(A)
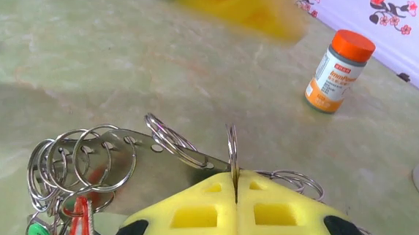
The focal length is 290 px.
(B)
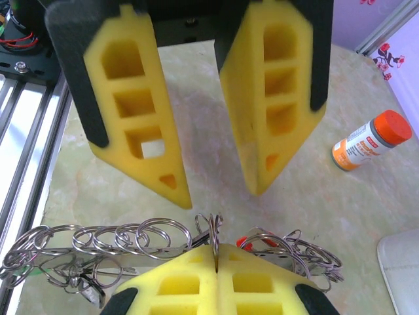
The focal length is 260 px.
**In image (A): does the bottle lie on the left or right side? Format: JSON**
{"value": "right"}

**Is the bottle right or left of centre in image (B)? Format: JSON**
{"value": "right"}

